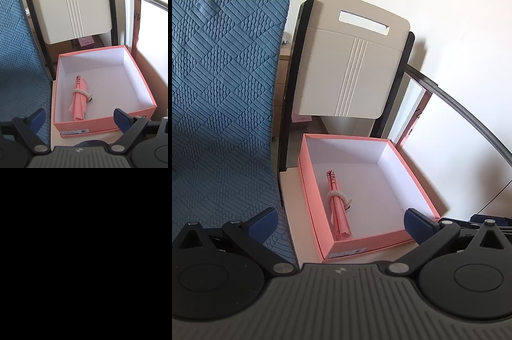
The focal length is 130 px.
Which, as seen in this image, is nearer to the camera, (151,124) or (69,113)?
(151,124)

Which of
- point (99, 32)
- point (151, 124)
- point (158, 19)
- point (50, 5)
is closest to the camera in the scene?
point (151, 124)

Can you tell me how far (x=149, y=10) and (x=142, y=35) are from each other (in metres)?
0.126

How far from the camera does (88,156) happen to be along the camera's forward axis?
0.053 m

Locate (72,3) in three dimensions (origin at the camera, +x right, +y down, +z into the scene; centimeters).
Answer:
(-4.0, -29.7, 41.7)

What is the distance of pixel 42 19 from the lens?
43.6 cm

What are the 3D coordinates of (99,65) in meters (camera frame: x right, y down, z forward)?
(0.071, -0.085, 0.604)

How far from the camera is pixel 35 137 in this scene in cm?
6.5

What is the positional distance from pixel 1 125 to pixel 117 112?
0.323ft

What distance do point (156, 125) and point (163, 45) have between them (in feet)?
1.262

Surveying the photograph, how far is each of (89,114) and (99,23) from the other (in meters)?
0.356

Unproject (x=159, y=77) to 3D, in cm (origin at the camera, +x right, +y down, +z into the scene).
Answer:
(28.4, -2.2, 43.3)

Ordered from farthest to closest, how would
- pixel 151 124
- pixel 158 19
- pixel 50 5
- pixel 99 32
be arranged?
pixel 99 32
pixel 50 5
pixel 158 19
pixel 151 124

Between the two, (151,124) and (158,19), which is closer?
(151,124)

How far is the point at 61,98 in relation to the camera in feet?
1.554

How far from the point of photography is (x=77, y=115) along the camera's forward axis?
1.353 feet

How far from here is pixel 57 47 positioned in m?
1.117

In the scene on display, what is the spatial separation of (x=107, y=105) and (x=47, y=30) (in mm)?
374

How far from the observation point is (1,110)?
514 millimetres

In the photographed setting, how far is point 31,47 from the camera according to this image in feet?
1.678

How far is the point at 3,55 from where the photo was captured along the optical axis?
512 mm

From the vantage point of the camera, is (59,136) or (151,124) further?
(59,136)

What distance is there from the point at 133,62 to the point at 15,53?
506mm
